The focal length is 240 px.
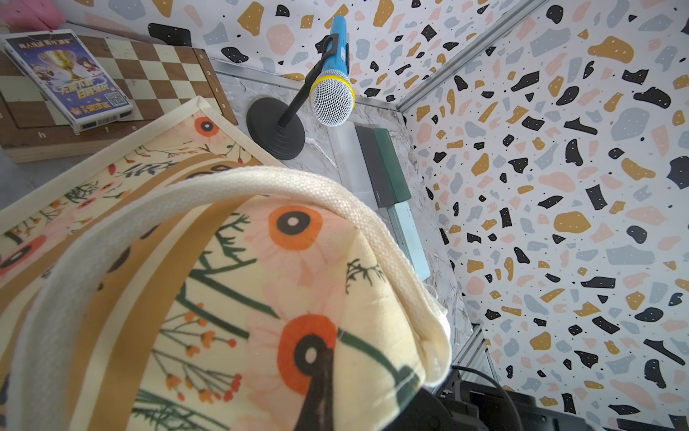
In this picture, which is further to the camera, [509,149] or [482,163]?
[482,163]

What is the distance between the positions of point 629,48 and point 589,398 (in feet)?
2.649

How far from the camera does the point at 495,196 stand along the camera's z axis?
713 mm

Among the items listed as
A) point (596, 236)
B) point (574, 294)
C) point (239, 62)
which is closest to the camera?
point (239, 62)

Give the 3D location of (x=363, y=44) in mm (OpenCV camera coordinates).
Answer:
(50, -371, 529)

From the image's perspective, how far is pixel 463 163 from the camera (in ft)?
2.453

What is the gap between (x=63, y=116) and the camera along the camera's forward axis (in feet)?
0.816

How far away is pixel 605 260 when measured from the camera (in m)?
0.589

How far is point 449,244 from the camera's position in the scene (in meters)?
0.827

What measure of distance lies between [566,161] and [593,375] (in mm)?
537

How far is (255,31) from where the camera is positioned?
0.418 metres

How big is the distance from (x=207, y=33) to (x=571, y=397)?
1189 mm

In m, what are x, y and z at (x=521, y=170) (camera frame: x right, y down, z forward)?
(0.495, -0.140, 0.660)

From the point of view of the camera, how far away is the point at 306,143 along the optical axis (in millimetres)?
504

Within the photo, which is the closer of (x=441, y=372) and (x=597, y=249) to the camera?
(x=441, y=372)

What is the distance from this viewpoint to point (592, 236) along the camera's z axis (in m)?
0.596

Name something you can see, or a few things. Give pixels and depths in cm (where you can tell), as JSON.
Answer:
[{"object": "white handle", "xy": [298, 183]}, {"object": "card box", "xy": [70, 78], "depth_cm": 25.1}]

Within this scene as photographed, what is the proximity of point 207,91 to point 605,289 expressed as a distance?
37.41 inches
